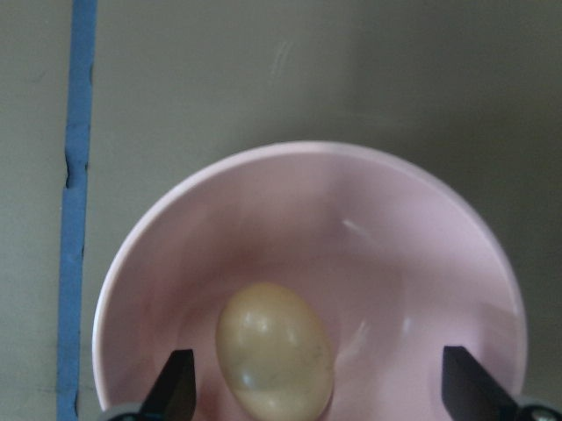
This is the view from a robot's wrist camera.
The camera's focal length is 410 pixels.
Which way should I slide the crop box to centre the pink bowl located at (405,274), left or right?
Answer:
right
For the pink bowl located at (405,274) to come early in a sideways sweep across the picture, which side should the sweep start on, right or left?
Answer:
right
